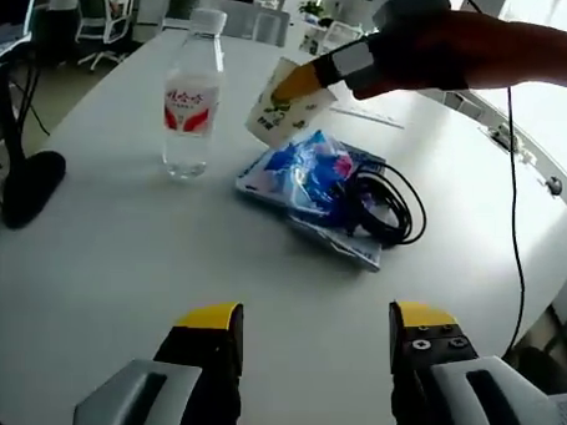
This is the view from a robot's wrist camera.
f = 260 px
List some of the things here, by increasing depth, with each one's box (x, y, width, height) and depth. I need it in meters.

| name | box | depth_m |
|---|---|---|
| clear plastic water bottle | [162, 9, 65, 170] | 0.194 |
| blue plastic package | [237, 131, 118, 87] | 0.284 |
| coiled black cable | [336, 161, 91, 87] | 0.336 |
| white office chair | [252, 11, 30, 35] | 0.977 |
| white office chair | [318, 21, 45, 34] | 3.011 |
| green potted plant | [299, 0, 26, 24] | 3.133 |

